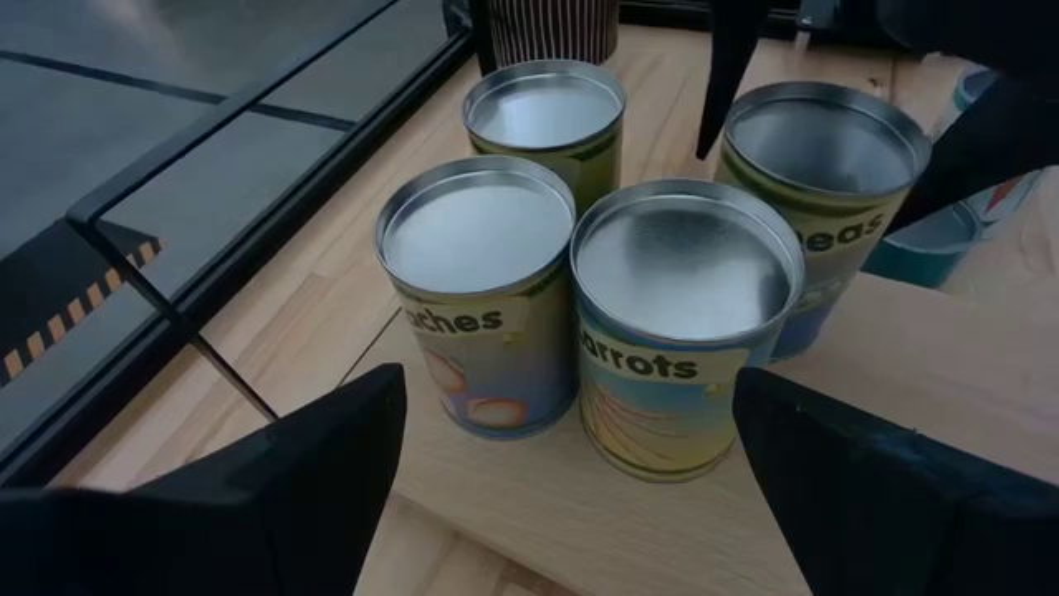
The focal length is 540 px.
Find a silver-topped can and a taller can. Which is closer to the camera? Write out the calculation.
Silver-topped can: pixel (546, 105), depth: about 22.2 cm
Taller can: pixel (824, 149), depth: about 19.0 cm
Compare the depths: 19.0 < 22.2
Answer: taller can
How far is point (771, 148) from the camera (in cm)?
19.3
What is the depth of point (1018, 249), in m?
0.332
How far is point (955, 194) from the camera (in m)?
0.191
